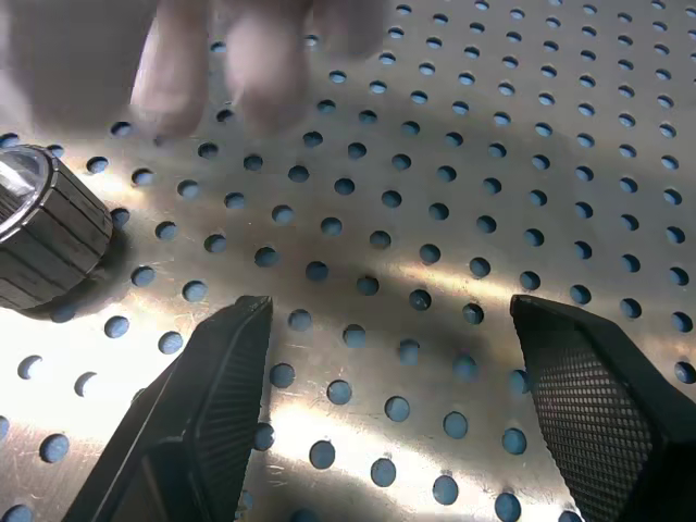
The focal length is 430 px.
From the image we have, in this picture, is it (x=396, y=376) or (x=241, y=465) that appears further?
(x=396, y=376)

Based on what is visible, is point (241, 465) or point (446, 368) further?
point (446, 368)

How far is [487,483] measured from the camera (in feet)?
0.344

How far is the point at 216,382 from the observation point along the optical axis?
0.217ft

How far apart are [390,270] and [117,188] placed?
0.089m

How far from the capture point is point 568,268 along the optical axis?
136 mm

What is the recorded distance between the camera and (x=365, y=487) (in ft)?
0.334

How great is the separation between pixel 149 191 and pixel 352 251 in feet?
0.220

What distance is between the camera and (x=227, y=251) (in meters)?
0.128

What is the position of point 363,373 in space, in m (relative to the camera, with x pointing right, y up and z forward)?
(0.006, -0.030, 0.114)

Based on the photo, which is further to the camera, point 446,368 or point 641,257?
point 641,257

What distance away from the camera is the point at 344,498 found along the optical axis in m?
0.101

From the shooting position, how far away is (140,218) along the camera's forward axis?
13.0 cm

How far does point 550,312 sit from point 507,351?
0.036 m

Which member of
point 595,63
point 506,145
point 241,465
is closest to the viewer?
point 241,465

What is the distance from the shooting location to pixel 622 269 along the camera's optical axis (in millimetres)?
138

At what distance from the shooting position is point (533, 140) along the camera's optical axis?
0.161m

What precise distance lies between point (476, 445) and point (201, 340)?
0.075 metres

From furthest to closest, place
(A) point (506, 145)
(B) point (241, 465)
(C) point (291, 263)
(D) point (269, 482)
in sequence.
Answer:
(A) point (506, 145) > (C) point (291, 263) > (D) point (269, 482) > (B) point (241, 465)

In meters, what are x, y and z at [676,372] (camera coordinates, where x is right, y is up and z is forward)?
(0.099, -0.033, 0.125)

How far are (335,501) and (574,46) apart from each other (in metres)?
0.210

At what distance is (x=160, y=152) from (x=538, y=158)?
0.134 metres

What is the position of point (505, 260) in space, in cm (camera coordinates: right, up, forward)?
(5.1, 0.0, 13.4)
